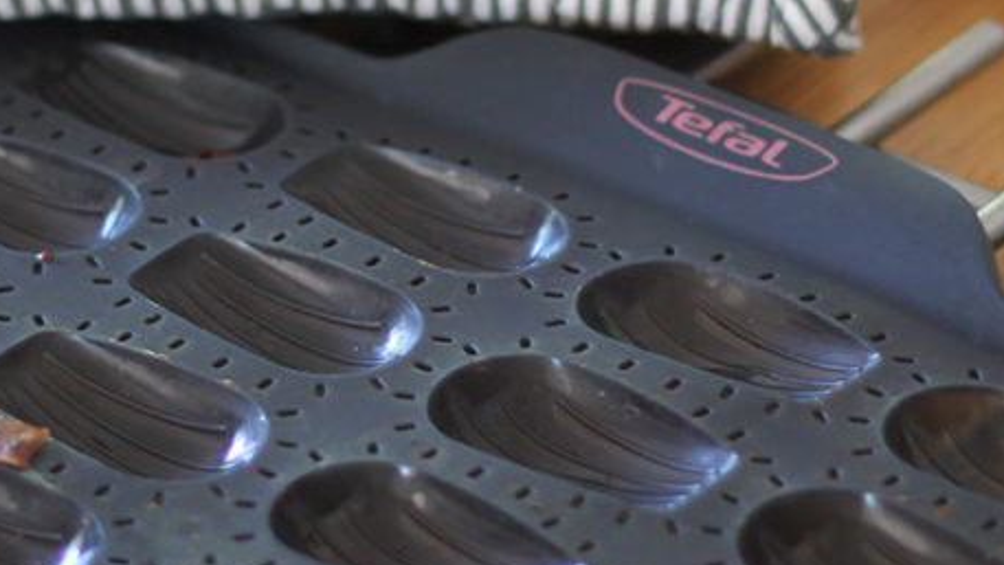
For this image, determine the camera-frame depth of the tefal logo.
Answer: About 514 mm.
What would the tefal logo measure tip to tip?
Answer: It's 33 mm long.
